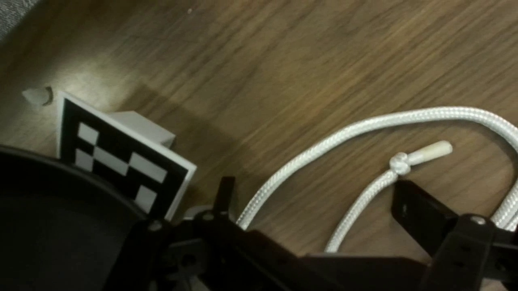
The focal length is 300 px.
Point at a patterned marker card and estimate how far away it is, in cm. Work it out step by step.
Pixel: (101, 146)
Endpoints: (57, 123), (182, 196)
Size in the image = sqrt((182 - 57)^2 + (196 - 123)^2) = 145 px
True size ≈ 6.6 cm
Depth = focal length * true size / size in the image = 300 * 6.6 / 145 = 13.7 cm
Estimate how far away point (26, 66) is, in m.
0.156
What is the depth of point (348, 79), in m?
0.148
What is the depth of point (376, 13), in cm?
14.1
